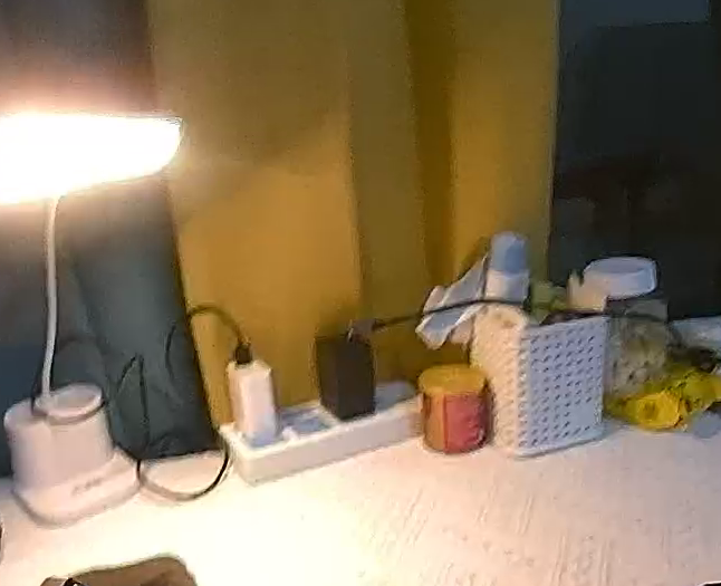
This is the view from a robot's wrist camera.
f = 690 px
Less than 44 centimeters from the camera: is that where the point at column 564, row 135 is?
no
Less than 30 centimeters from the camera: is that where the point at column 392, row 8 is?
no
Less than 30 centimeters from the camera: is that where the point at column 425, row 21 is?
no
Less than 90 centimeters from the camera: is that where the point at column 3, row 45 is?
yes
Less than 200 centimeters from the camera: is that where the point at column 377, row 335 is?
yes
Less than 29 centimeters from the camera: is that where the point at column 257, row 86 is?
no
